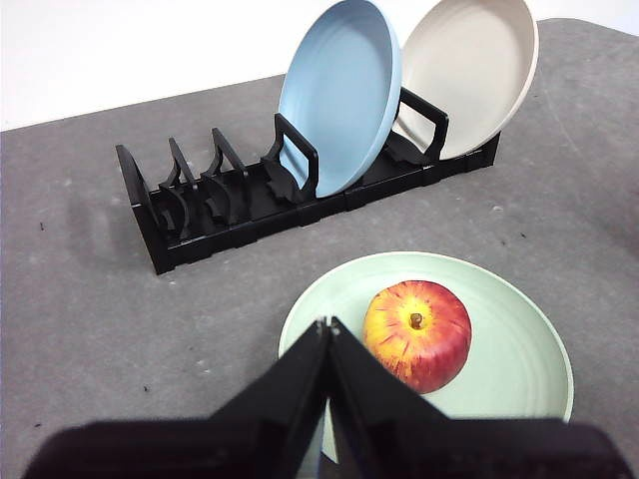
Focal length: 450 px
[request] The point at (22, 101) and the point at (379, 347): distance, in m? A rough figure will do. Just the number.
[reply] 0.66
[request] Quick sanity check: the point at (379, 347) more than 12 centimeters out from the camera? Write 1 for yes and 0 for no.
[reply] 1
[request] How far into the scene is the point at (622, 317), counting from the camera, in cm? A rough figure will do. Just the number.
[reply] 37
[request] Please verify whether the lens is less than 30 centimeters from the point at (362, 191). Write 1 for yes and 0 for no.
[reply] 0
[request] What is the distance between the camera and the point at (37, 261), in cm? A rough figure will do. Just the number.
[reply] 44
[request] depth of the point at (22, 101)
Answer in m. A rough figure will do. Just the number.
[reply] 0.65
